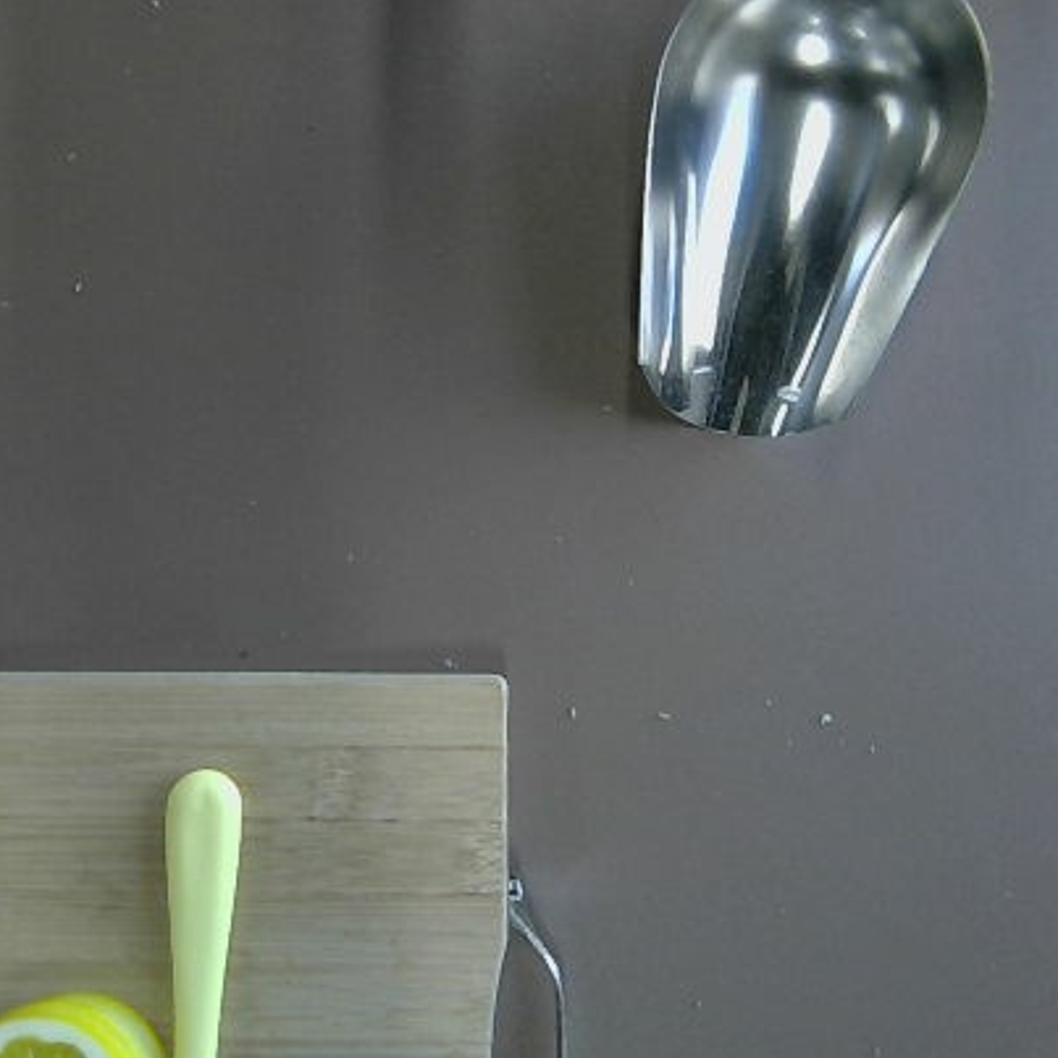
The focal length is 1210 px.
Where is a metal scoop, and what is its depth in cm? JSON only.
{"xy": [823, 85], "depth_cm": 37.1}
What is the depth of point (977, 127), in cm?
35.7
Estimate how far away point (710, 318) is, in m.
0.376
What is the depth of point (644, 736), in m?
0.389
